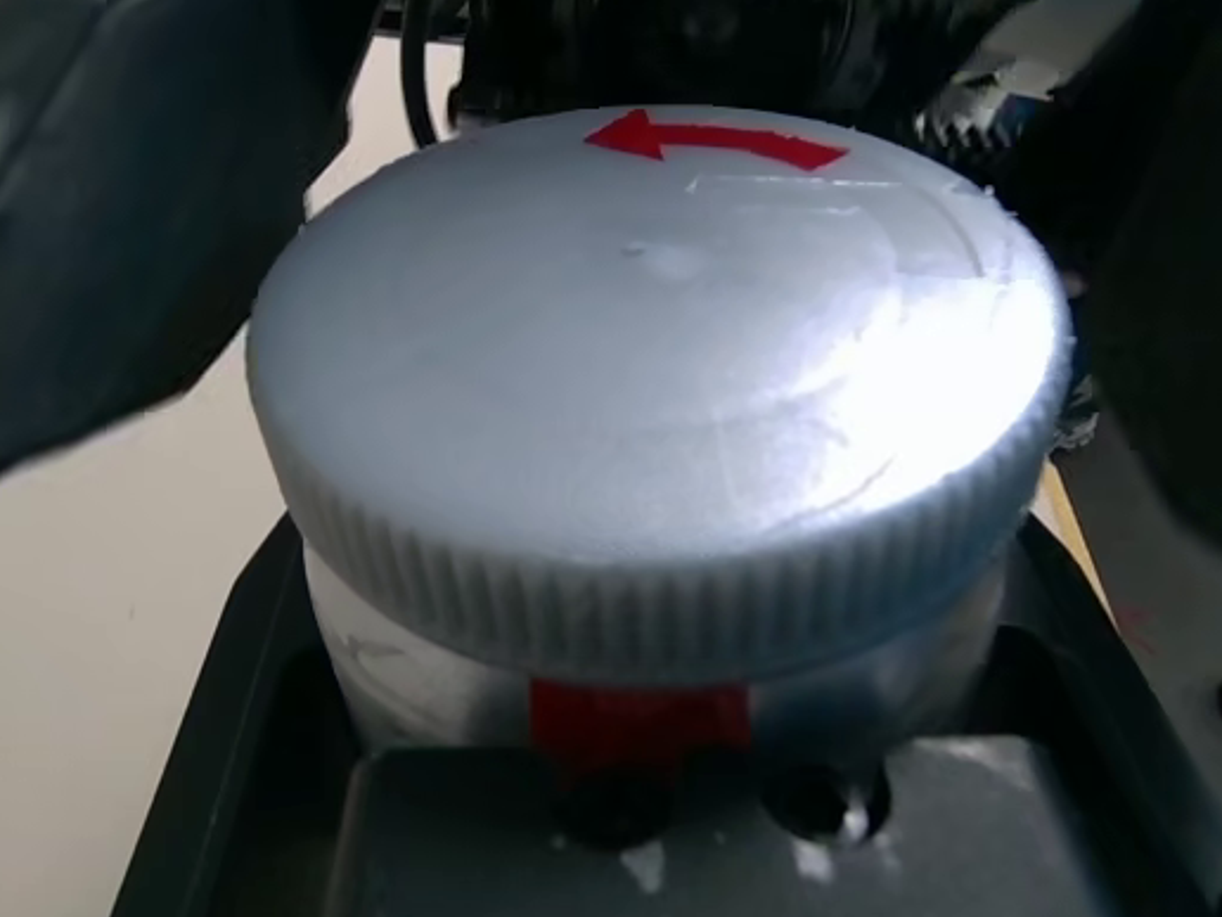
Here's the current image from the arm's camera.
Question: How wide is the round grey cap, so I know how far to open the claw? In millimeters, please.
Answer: 56

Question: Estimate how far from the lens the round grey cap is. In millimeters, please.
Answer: 63

